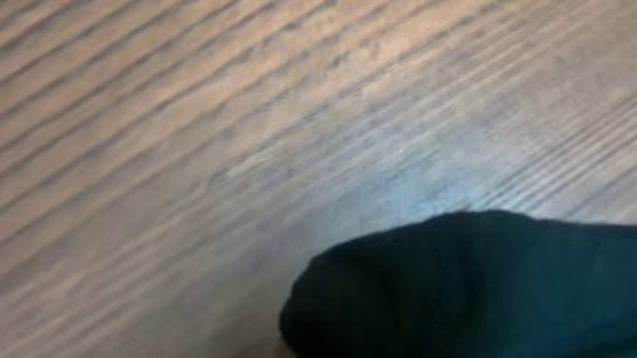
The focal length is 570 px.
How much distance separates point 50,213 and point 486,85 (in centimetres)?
10.3

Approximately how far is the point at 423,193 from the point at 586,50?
0.176ft

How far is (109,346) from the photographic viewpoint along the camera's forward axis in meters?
0.12

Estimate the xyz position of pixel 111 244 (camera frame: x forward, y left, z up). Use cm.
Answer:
(13.0, 4.4, -1.4)

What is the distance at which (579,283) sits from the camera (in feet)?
0.38

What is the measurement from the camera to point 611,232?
119 millimetres

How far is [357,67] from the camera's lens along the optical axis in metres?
0.14

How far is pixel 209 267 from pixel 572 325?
0.256 ft

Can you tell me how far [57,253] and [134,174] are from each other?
0.076ft

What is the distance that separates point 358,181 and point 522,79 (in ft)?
0.15

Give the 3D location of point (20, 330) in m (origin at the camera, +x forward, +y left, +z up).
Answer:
(0.127, 0.062, -0.032)

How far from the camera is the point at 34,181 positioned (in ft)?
0.44

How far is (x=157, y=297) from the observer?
125mm

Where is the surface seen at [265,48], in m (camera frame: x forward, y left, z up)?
(0.138, 0.012, 0.031)

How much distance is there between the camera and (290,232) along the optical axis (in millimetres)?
126

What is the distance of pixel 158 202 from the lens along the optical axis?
0.13m

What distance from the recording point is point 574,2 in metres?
0.13

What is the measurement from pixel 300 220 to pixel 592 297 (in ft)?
0.21
